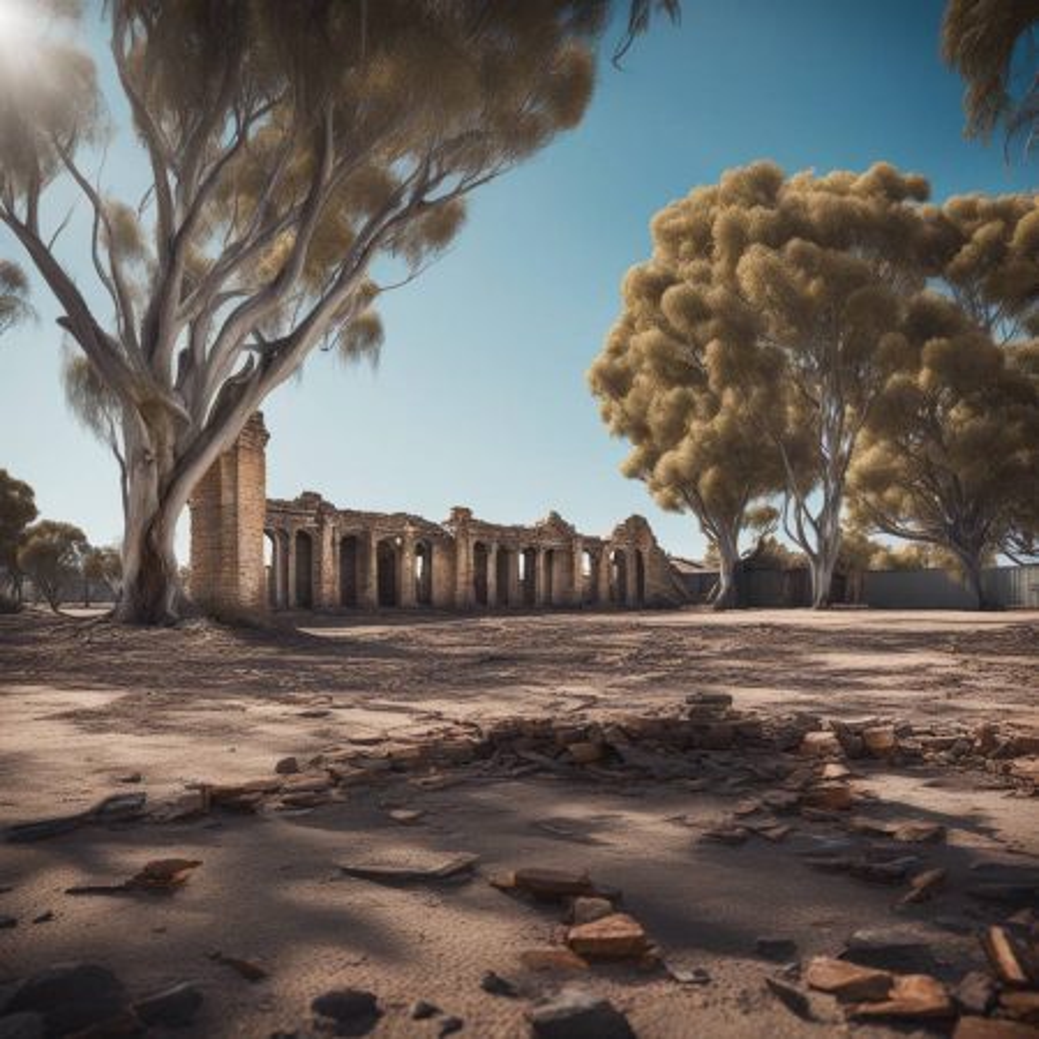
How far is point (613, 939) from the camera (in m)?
2.01
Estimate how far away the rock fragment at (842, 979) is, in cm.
182.1
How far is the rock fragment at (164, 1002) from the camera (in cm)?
172.3
